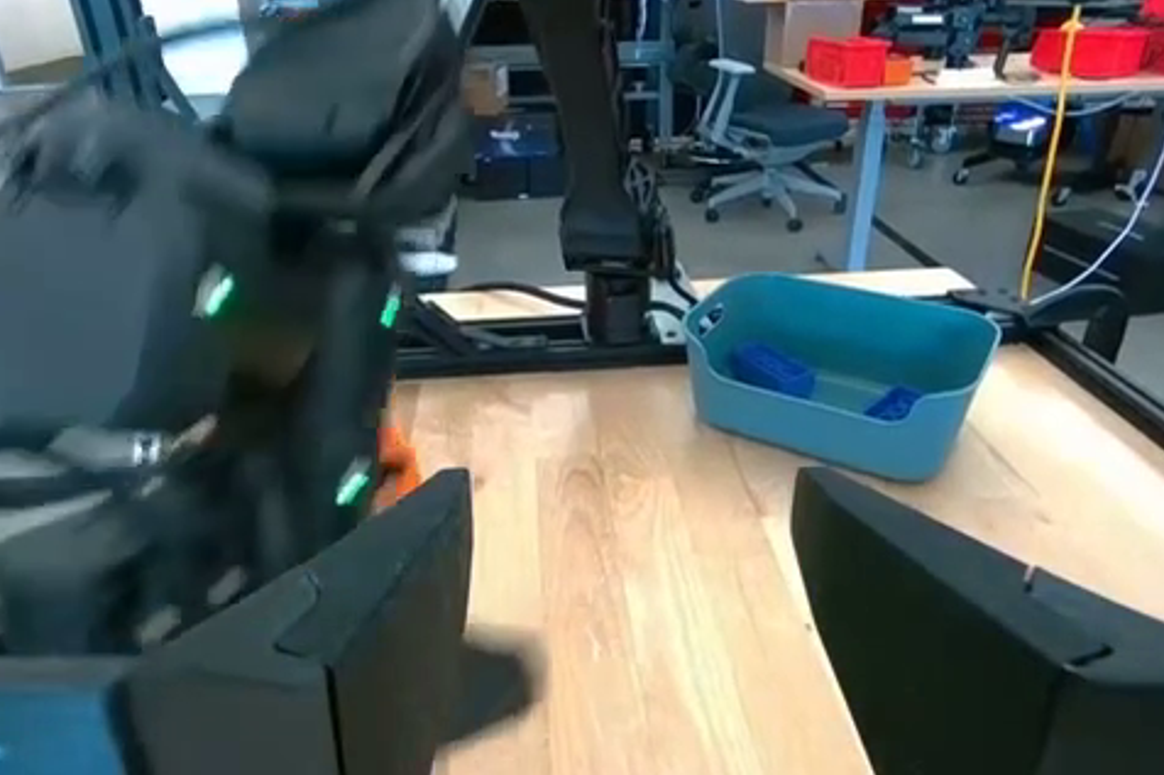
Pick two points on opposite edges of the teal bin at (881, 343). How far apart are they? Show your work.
Actual span ~ 19.4 cm
Edge pixels: (686, 334), (966, 404)
Span in the image = sqrt((966 - 686)**2 + (404 - 334)**2) = 289 px
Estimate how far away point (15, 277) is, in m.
0.181
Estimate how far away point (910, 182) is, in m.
3.942
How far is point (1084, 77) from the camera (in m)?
2.303
